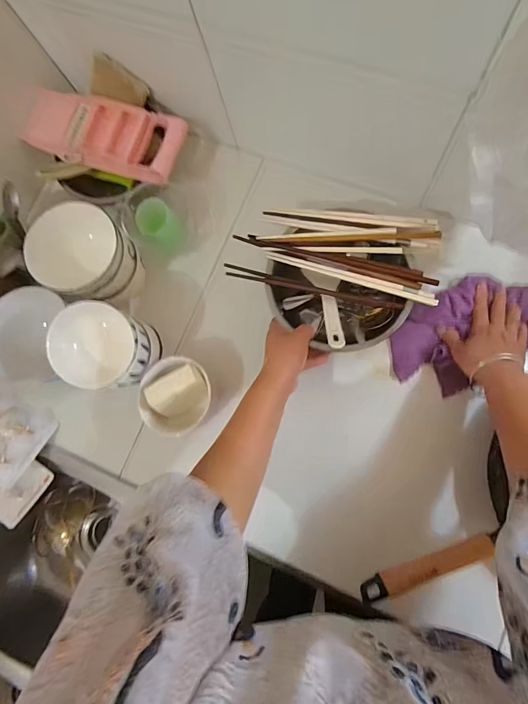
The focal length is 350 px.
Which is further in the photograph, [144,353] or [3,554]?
[3,554]

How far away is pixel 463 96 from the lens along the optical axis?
20.08 inches

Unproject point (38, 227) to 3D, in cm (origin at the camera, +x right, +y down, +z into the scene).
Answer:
(-31.9, -17.6, 53.2)

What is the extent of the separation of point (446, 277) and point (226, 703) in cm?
56.3

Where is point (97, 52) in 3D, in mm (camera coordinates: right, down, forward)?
(-239, -433, 545)

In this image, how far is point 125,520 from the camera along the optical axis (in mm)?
355

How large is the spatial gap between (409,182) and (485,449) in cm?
43.2

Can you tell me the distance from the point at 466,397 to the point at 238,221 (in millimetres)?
458

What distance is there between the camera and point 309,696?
22.1 centimetres

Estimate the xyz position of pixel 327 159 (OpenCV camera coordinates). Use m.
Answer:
(0.107, -0.316, 0.587)

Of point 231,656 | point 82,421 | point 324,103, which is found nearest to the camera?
point 231,656

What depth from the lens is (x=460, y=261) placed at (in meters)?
0.530

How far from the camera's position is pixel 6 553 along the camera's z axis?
2.130ft

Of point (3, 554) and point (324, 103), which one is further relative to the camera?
point (3, 554)

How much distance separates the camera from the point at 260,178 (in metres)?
0.604

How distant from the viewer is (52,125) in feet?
1.896

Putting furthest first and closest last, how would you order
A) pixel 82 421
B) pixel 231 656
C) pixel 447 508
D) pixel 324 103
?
pixel 82 421 → pixel 324 103 → pixel 447 508 → pixel 231 656

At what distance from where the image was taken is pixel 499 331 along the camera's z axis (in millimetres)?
480

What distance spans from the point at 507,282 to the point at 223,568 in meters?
0.544

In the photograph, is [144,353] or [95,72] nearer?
[144,353]

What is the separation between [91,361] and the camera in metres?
0.513

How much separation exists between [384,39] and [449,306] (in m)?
0.395

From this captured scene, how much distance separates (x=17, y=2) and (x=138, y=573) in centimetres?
74.7
